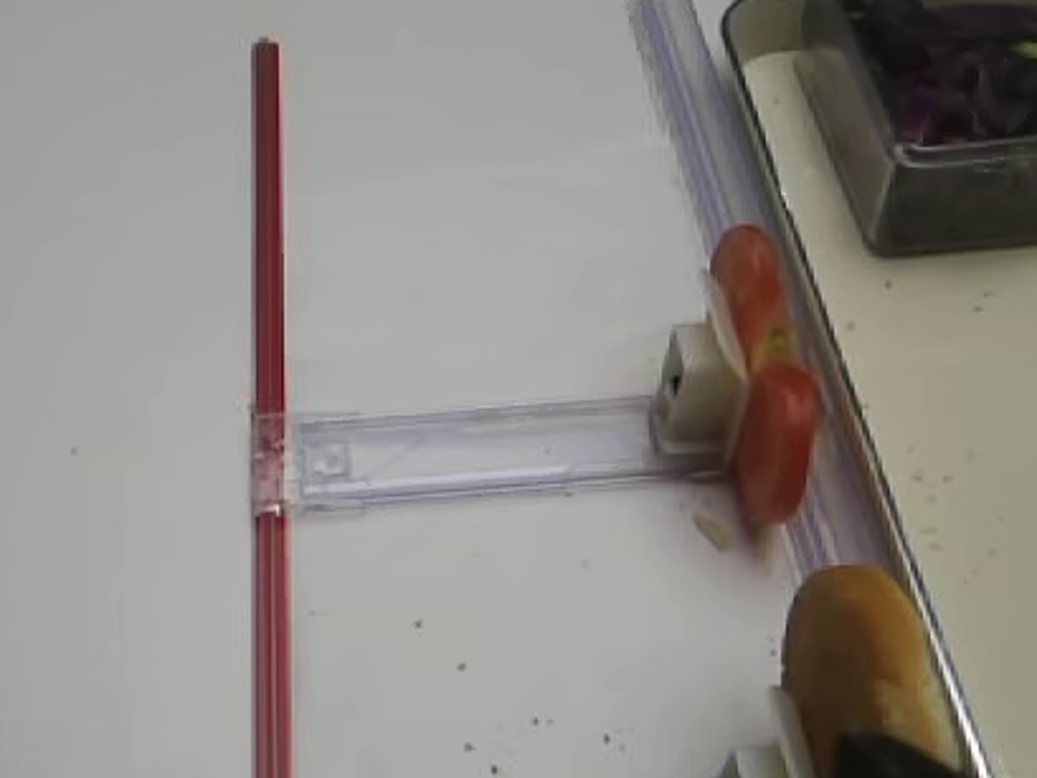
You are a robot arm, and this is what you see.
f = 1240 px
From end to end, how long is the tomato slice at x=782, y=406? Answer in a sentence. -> Based on the photo, the length of the tomato slice at x=782, y=406 is estimated at 4.9 centimeters.
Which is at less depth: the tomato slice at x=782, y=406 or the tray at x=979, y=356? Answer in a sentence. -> Of the tray at x=979, y=356 and the tomato slice at x=782, y=406, the one nearer the lens is the tomato slice.
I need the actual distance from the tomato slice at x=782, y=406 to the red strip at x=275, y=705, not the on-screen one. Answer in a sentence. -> The straight-line distance between the tomato slice at x=782, y=406 and the red strip at x=275, y=705 is 16.6 centimeters.
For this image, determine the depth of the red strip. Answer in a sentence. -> The camera's distance to the red strip comes out to 36.1 centimeters.
